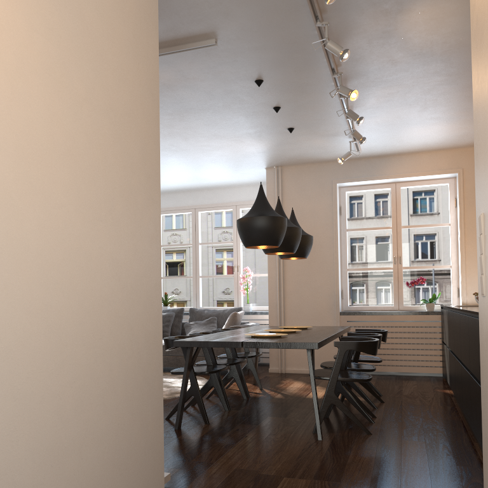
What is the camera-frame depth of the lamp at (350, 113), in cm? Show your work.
Edge pixels: (340, 98), (363, 120)
Real span across the view: about 28.7 cm
Apparent span = sqrt((363 - 340)^2 + (120 - 98)^2) = 32 px
Focal length: about 560 px
Depth = focal length * real span / apparent span = 560 * 28.7 / 32 = 502.2 cm
